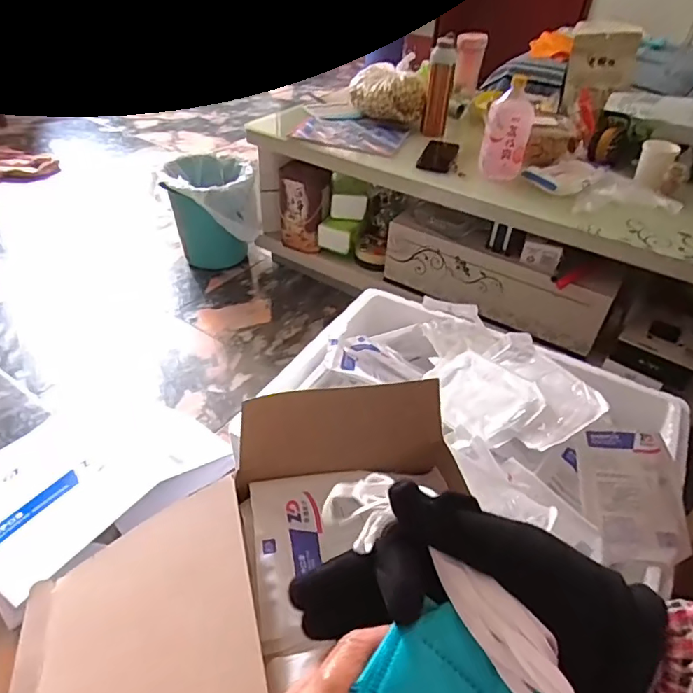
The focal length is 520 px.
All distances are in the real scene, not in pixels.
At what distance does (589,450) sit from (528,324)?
22.03 inches

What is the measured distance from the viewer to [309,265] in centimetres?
147.1

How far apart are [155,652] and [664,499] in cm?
59.2

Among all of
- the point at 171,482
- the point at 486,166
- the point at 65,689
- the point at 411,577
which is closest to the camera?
the point at 411,577

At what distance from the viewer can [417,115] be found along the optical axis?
1.332 metres

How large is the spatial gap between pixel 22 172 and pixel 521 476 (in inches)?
81.97

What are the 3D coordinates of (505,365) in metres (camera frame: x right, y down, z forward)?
(0.238, 0.029, 0.776)

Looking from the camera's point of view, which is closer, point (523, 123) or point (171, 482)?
point (171, 482)

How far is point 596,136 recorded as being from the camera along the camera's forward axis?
3.852 feet

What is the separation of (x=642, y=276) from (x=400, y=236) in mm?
527

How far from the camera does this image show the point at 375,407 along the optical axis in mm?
424

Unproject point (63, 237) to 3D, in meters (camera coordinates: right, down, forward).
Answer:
(-1.056, -0.406, 1.937)

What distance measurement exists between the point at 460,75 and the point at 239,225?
741 mm

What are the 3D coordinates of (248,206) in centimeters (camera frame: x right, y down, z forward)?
(-26.9, -38.6, 142.9)

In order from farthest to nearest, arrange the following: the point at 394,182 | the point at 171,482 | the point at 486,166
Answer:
the point at 394,182
the point at 486,166
the point at 171,482

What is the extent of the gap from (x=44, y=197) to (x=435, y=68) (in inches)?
60.13

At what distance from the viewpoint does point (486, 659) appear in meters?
0.239

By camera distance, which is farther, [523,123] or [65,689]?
[523,123]

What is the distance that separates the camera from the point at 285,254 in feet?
4.937

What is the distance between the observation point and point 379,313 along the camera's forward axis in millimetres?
1023

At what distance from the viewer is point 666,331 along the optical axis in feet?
3.563

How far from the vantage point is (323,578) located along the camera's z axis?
0.271 metres

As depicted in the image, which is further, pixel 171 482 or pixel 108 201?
pixel 108 201
